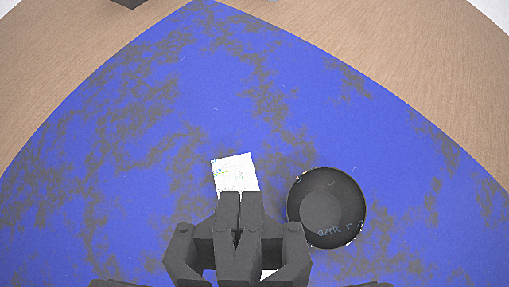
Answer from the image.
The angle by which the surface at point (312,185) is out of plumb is 44 degrees.
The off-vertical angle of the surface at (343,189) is 40 degrees.
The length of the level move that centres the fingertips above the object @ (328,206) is 8.6 centimetres.
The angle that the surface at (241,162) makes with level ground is 0 degrees.
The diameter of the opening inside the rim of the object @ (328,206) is 8.4 centimetres.
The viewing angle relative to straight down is 26 degrees.
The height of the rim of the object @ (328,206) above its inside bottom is 2.6 centimetres.
